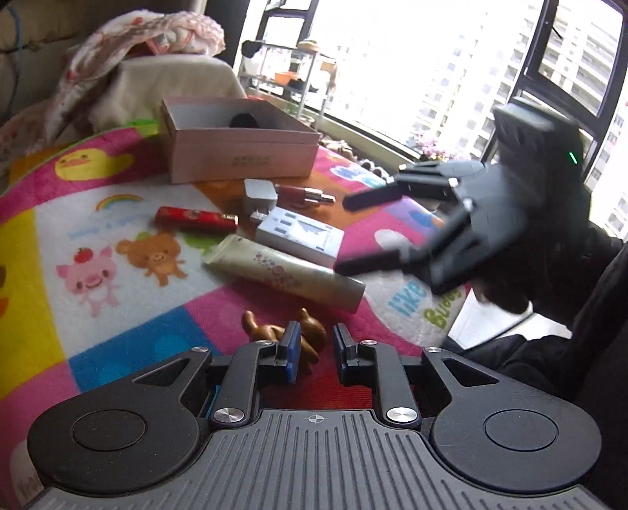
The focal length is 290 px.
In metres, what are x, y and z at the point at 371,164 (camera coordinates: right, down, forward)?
(0.419, -0.700, 2.070)

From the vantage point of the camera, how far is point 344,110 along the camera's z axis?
2.50 m

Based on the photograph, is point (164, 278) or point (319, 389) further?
point (164, 278)

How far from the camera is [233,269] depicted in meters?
0.23

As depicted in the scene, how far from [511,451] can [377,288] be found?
233 millimetres

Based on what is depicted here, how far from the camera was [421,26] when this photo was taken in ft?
5.83

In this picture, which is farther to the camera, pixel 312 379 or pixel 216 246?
pixel 216 246

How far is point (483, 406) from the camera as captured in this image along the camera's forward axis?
5.7 cm

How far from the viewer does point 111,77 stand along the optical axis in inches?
14.60

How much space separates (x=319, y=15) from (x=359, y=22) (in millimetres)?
439

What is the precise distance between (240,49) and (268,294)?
298.9 cm

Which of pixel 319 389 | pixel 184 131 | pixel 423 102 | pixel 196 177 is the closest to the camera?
pixel 319 389

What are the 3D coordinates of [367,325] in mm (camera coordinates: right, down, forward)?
(43, 54, 233)

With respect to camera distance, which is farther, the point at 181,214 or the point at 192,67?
the point at 192,67

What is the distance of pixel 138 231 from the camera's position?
238 mm

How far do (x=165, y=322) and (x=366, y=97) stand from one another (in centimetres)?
271.1

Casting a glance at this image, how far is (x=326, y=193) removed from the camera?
39.9 centimetres

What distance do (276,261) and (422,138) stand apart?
6.327 ft

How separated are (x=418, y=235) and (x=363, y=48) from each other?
260.7 centimetres

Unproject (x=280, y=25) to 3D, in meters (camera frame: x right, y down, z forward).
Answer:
(-0.363, -2.500, 2.396)

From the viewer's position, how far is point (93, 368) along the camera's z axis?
135mm

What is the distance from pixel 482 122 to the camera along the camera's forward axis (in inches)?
72.77

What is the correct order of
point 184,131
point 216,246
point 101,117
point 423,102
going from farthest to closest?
point 423,102, point 101,117, point 184,131, point 216,246
